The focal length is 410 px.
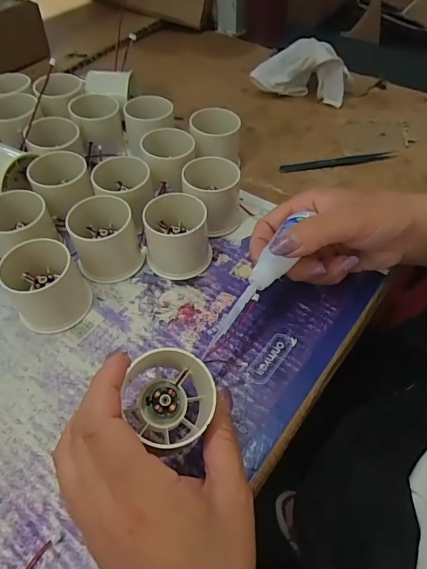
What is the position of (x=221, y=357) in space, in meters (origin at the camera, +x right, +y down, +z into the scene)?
(0.006, 0.053, 0.294)

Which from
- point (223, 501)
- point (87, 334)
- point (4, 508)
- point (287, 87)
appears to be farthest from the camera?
point (287, 87)

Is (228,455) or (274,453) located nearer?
(228,455)

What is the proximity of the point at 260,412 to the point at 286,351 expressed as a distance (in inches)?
2.01

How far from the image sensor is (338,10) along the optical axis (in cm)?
99.6

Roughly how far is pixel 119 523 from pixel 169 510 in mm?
22

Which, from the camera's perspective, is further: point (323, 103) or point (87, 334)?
point (323, 103)

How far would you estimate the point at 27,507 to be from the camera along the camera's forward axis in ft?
0.779

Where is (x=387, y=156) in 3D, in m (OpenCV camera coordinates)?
(0.189, -0.138, 0.438)

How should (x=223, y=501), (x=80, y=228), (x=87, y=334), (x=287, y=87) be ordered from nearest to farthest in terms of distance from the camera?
(x=223, y=501), (x=87, y=334), (x=80, y=228), (x=287, y=87)

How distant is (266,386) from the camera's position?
0.281m

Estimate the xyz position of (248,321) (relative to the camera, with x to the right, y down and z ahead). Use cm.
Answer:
(2.7, 2.9, 31.4)

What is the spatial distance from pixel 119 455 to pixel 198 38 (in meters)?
0.639

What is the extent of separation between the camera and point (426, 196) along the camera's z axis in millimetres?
295

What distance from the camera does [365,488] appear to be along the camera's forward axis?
31.7 centimetres

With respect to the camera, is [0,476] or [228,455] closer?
[228,455]

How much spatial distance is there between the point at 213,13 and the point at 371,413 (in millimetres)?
666

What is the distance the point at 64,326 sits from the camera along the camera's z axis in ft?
1.024

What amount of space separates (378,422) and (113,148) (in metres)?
0.366

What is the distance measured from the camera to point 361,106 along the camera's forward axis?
51.2 centimetres

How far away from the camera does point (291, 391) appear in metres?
0.279

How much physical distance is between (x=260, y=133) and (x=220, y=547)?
1.377ft

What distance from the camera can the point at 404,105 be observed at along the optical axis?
0.508 m
